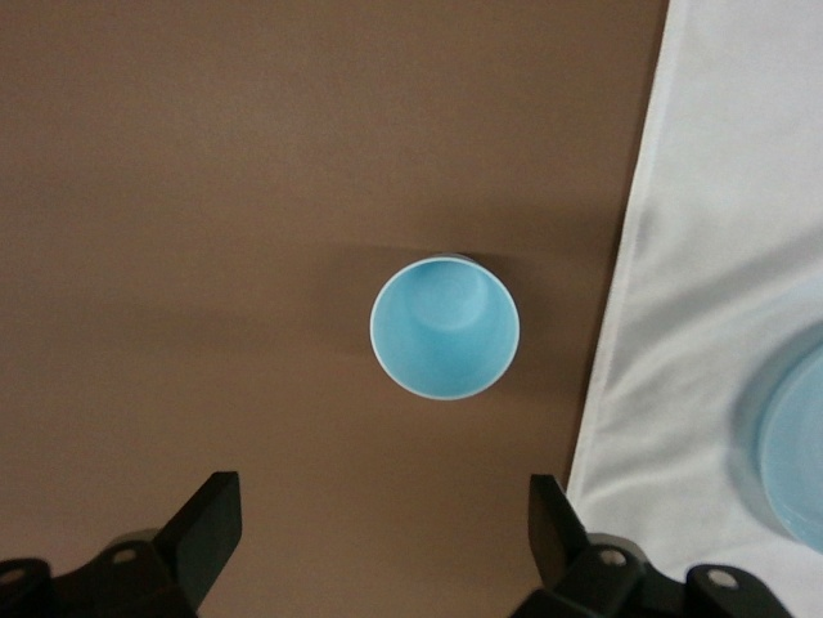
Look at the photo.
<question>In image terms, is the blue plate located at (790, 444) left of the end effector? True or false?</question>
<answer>false</answer>
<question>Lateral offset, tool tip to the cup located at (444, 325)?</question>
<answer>2.9 cm to the right to line up with the cup located at (444, 325).</answer>
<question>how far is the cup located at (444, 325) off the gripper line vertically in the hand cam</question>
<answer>Just 4.0 cm up.</answer>
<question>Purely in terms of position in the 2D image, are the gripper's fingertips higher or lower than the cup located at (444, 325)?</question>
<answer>In the 2D image, the gripper's fingertips appear lower than the cup located at (444, 325).</answer>
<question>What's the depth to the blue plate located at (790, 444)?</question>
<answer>Roughly 33.9 cm from the viewpoint.</answer>
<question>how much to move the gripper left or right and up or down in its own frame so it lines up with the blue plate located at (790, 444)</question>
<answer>To center the blue plate located at (790, 444) on the tool axis, the gripper moves 26.7 cm to the right and 4.2 cm down.</answer>
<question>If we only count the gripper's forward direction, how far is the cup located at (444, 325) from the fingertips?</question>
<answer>17.7 cm.</answer>
